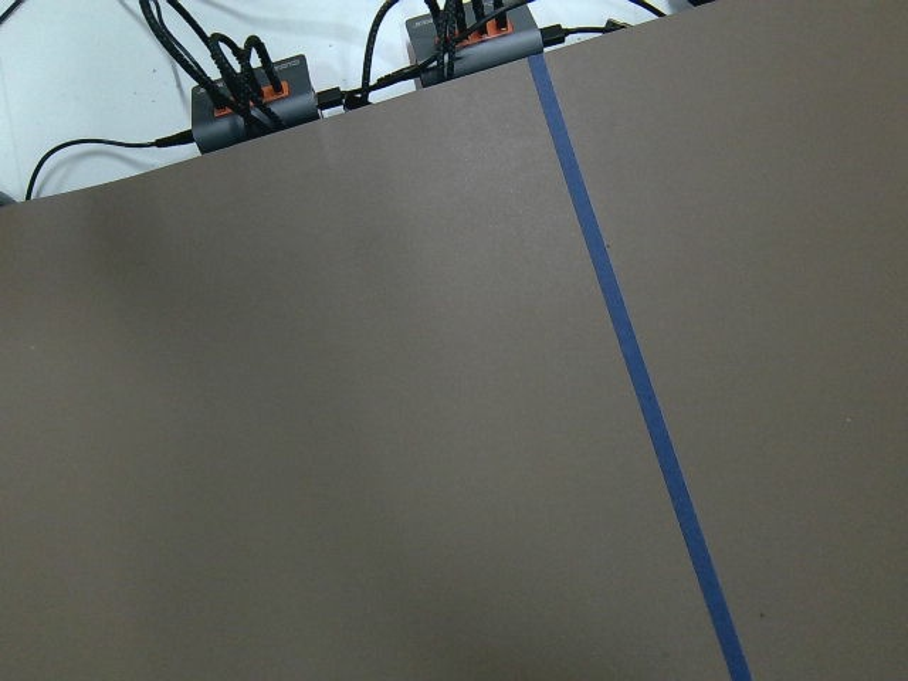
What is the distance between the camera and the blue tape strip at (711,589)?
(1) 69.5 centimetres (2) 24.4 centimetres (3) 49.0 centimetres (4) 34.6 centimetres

(4)

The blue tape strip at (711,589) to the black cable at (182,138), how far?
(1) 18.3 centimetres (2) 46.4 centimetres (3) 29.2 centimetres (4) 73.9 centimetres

(2)

